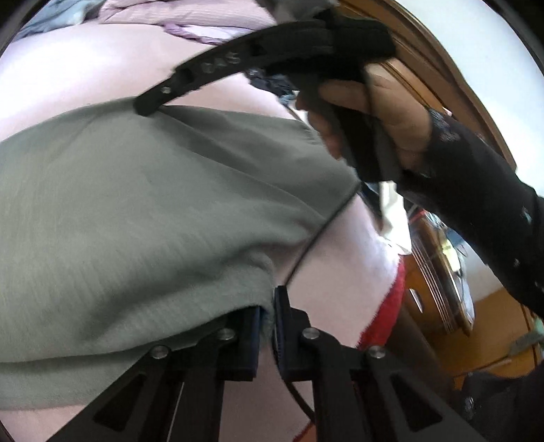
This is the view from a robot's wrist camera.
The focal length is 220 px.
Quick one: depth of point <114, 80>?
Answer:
0.156 m
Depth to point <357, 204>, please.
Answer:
0.304 m
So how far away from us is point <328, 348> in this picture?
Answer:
0.066 m
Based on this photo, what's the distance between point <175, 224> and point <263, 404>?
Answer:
0.121 m
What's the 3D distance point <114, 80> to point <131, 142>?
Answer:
0.131 m
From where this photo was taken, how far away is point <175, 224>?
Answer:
0.114 m
